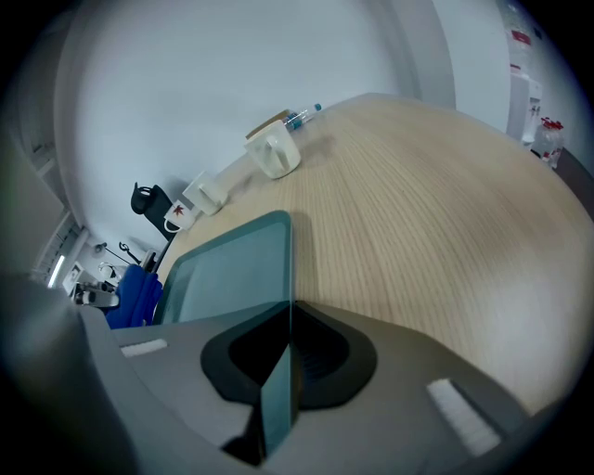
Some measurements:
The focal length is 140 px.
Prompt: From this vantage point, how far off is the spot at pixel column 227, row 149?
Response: 67.8 centimetres

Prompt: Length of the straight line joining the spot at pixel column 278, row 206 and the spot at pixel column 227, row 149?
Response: 74.8 centimetres

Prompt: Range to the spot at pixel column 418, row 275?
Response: 7.6 centimetres

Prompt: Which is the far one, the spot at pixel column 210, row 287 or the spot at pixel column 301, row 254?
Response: the spot at pixel column 210, row 287

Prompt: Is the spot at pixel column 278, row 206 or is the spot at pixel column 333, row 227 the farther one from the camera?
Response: the spot at pixel column 278, row 206

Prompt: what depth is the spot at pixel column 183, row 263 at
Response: 25.5 centimetres

